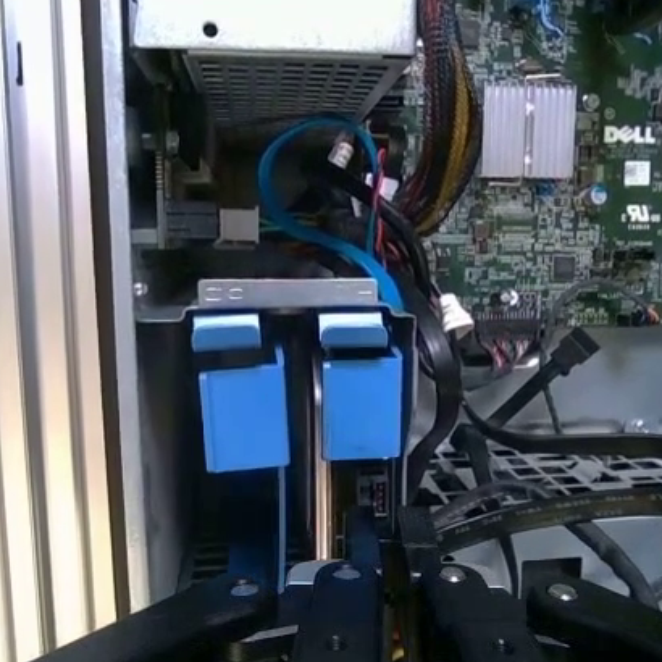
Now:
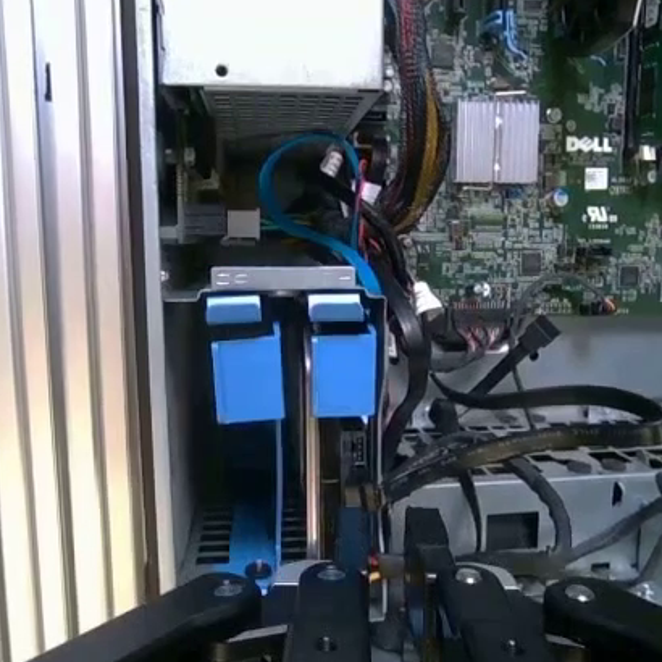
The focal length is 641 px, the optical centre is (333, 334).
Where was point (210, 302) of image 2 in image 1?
[198, 323]
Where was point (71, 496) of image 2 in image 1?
[48, 529]
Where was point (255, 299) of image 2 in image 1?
[254, 319]
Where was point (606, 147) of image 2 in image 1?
[648, 138]
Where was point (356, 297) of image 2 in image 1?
[377, 317]
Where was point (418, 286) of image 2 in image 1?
[446, 299]
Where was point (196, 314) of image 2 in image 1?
[180, 336]
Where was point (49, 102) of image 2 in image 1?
[20, 87]
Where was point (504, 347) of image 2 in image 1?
[533, 362]
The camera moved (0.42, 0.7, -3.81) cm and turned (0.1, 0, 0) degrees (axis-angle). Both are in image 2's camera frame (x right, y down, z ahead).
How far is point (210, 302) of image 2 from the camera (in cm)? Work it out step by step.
Match in image 1: (198, 323)
Lens distortion: small
Corrected for the turn = (198, 323) rotated by (-0.1, 0, 0) degrees = (198, 324)
Disparity in y = 324 − 302 = 22 px
Pixels from centre = 324 − 334 = -10 px
Depth = (focal length × move down − pixels from centre × move ahead) ÷ disparity = (641 × 0.7 − (-10) × (-3.81)) ÷ 22 = (448.7 − 38.1) ÷ 22 = 410.6 ÷ 22 = 18.7 cm
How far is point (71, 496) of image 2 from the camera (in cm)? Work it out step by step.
Match in image 1: (48, 529)
Lens distortion: small
Corrected for the turn = (48, 529) rotated by (-0.1, 0, 0) degrees = (48, 530)
Disparity in y = 530 − 496 = 34 px
Pixels from centre = 530 − 334 = 196 px
Depth = (focal length × move down − pixels from centre × move ahead) ÷ disparity = (641 × 0.7 − 196 × (-3.81)) ÷ 34 = (448.7 − (-746.76)) ÷ 34 = 1195.46 ÷ 34 = 35.2 cm
